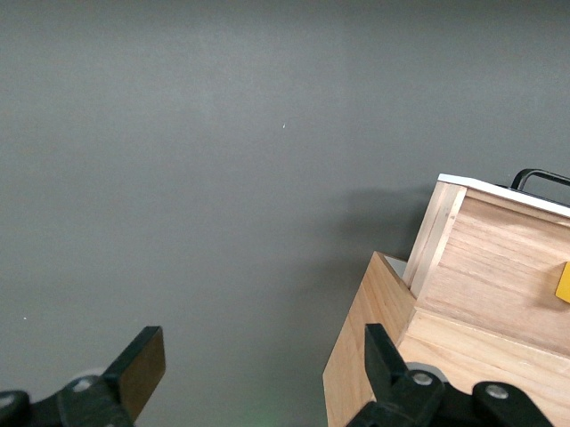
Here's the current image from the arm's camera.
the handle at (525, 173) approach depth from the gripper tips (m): 0.242
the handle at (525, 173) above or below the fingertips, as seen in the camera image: above
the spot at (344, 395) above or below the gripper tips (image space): below
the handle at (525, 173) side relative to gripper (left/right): right
